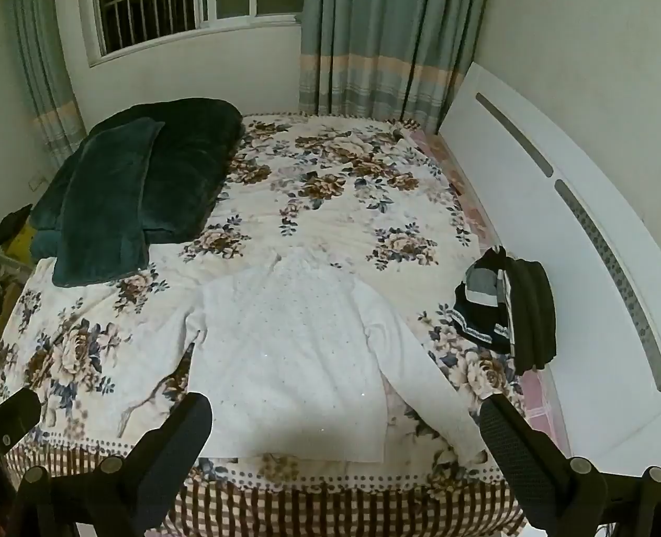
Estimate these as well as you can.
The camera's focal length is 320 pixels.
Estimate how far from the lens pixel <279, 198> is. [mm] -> 1061mm.
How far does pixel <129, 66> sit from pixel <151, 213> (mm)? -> 1241mm.
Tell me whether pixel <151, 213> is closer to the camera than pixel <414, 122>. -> Yes.
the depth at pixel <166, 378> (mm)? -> 663mm.
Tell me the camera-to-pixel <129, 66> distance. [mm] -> 1313mm.
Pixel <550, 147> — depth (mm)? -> 803mm.
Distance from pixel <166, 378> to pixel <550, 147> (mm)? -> 1272mm.
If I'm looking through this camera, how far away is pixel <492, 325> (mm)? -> 748mm.
